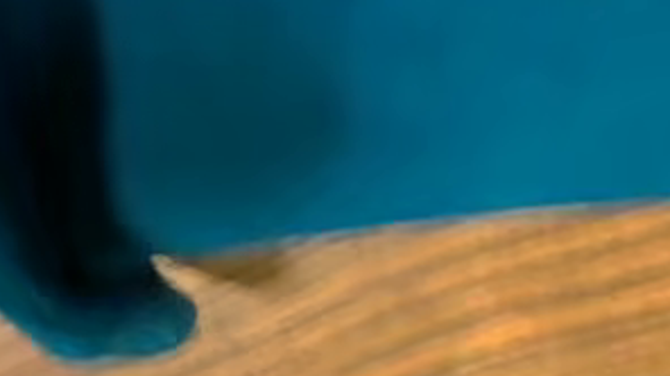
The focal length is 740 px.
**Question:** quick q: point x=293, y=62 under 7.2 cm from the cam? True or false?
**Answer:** False.

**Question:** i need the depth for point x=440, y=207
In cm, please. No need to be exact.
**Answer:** 15 cm or so.

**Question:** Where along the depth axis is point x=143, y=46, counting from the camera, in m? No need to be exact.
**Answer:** 0.15 m from the camera.

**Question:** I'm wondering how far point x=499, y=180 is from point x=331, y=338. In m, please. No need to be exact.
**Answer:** Roughly 0.06 m in a straight line.

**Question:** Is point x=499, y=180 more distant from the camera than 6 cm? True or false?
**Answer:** True.

